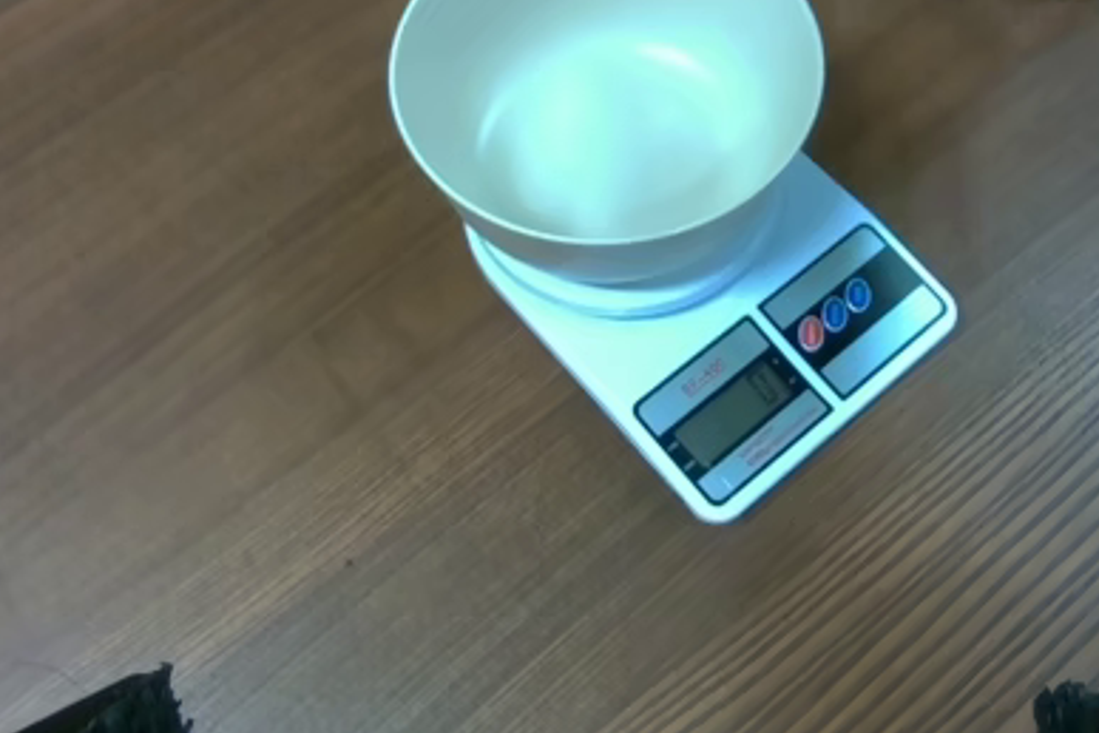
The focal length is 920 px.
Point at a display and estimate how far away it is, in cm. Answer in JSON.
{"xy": [753, 396], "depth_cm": 39.2}
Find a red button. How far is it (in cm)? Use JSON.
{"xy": [810, 330], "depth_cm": 40.1}
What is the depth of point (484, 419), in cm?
41.2
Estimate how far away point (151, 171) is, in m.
0.46
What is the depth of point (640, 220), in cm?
40.1
